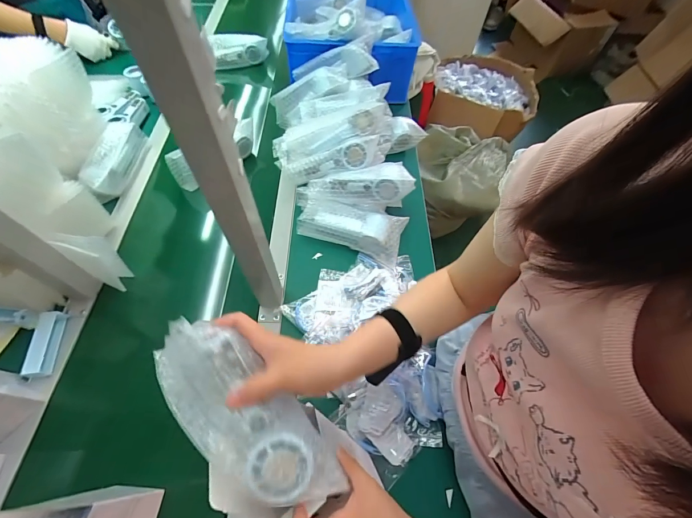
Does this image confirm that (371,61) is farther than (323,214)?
Yes

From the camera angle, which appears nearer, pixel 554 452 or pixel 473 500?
pixel 554 452

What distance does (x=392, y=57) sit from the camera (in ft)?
2.556

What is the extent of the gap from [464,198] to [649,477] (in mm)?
1180

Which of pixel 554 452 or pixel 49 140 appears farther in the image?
pixel 49 140

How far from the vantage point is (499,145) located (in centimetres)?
138.0

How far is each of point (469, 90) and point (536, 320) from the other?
1623 mm

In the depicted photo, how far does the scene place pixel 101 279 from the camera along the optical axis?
0.580 m

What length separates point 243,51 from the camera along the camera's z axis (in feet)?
3.081

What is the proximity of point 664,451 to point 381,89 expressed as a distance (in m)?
0.745

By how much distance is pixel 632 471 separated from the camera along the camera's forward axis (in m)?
0.148

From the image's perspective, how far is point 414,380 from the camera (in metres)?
0.511

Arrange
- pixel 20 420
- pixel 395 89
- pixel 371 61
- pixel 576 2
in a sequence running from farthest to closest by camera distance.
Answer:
1. pixel 576 2
2. pixel 395 89
3. pixel 371 61
4. pixel 20 420

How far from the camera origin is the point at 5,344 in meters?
0.520

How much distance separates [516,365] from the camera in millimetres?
255

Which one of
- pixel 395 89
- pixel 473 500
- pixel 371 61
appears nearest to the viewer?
pixel 473 500

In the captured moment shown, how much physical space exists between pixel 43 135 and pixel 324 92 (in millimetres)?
533

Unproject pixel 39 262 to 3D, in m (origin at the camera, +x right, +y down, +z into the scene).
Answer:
(-0.462, 0.005, 0.479)

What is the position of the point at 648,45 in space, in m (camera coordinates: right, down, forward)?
(1.582, -1.118, 1.658)

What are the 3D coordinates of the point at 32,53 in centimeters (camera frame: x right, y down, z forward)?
(-53.9, -35.4, 54.7)

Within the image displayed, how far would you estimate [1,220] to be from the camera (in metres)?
0.417

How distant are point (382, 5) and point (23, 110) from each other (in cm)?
101.7

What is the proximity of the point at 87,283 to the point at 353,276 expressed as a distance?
0.478 m
